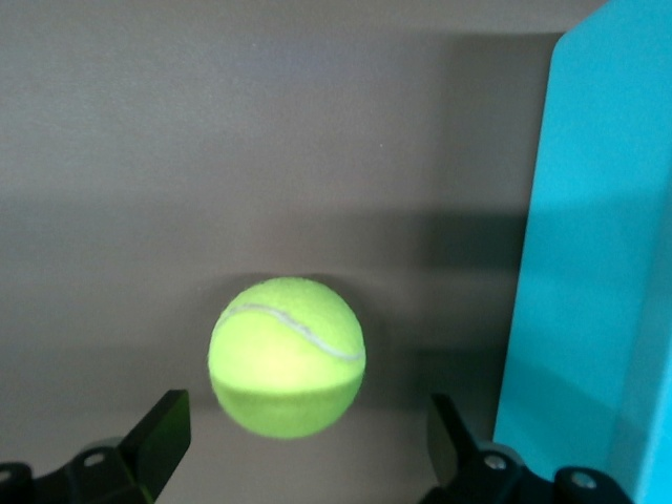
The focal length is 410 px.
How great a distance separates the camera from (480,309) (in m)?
0.210

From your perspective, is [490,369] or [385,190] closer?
[385,190]

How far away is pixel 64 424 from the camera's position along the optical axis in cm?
20.8

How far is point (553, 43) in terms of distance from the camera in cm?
18.6

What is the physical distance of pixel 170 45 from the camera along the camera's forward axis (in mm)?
176

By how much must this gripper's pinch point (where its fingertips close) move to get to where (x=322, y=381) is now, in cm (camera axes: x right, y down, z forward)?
(0.5, -1.3, -1.4)

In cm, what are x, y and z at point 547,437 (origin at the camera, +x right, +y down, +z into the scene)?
(8.7, 7.7, 16.8)

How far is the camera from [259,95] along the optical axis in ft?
0.597

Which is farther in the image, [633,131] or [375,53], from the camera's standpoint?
[375,53]

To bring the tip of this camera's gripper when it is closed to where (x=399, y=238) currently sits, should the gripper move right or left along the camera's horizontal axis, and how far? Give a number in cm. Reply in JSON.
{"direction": "right", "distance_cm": 4.1}

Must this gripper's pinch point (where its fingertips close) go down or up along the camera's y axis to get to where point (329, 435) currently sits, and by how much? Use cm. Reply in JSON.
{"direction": "down", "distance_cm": 3.9}

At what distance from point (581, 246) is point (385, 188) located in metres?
0.086

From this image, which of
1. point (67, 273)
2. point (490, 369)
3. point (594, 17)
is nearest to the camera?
point (594, 17)

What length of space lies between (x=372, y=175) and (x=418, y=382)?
112 mm

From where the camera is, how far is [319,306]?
0.520ft

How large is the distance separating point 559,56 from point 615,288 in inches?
4.33

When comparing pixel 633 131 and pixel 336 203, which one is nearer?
pixel 633 131

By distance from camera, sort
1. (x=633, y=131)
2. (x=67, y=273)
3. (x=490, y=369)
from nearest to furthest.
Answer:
(x=633, y=131) < (x=67, y=273) < (x=490, y=369)

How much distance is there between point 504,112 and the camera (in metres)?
0.191

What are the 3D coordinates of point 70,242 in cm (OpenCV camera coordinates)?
(-12.6, -0.5, 19.0)

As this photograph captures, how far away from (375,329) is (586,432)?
0.099 meters

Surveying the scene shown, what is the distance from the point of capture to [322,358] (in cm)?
14.9

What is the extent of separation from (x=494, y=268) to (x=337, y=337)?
0.322 feet

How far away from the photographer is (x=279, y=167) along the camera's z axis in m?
0.189

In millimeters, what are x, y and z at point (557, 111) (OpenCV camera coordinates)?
(97, -63, 179)

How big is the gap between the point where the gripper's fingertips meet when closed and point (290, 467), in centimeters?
8.4
